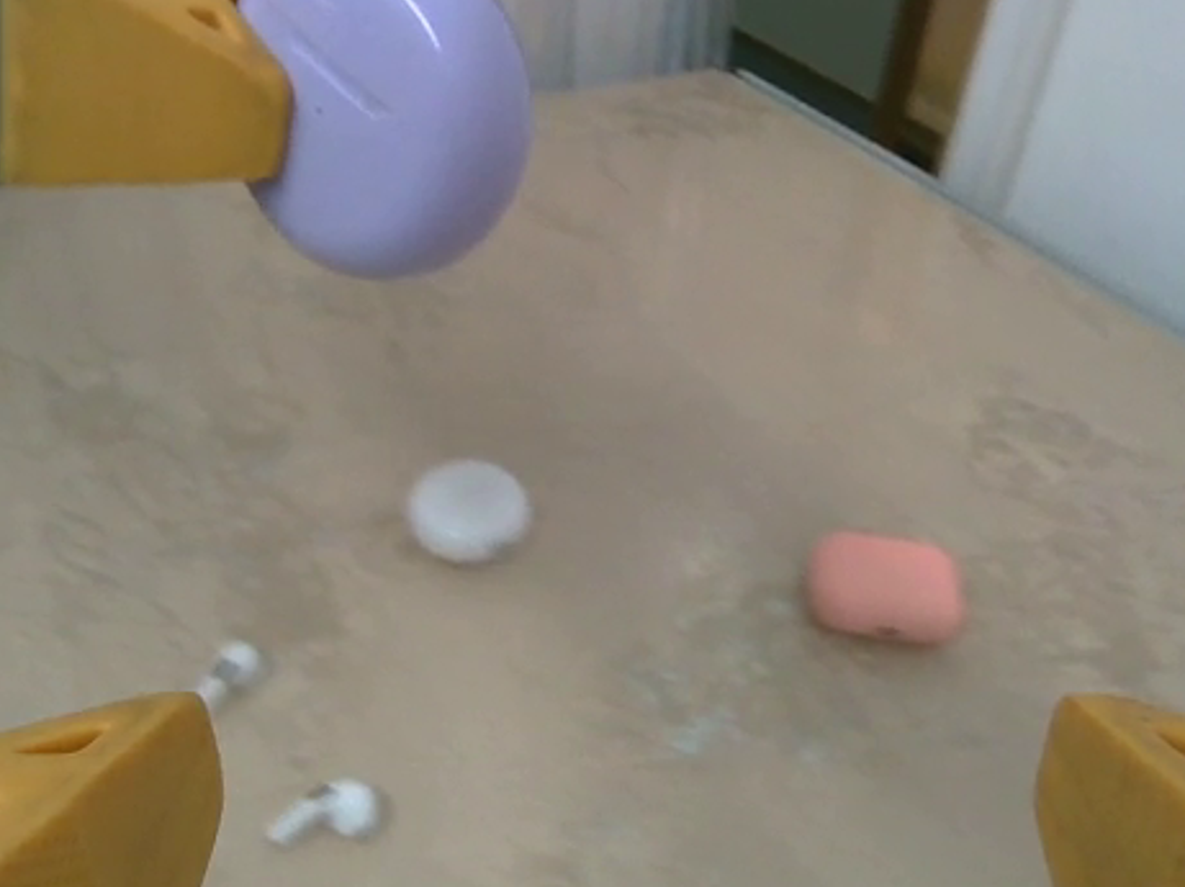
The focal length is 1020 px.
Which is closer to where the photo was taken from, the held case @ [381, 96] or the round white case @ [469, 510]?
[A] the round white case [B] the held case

[B] the held case

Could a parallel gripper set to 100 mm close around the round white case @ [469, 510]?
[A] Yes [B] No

[A] Yes

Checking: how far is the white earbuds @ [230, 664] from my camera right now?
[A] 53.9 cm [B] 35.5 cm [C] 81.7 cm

[B] 35.5 cm

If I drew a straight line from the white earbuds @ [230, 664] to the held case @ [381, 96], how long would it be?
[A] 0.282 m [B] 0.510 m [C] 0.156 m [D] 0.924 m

[A] 0.282 m

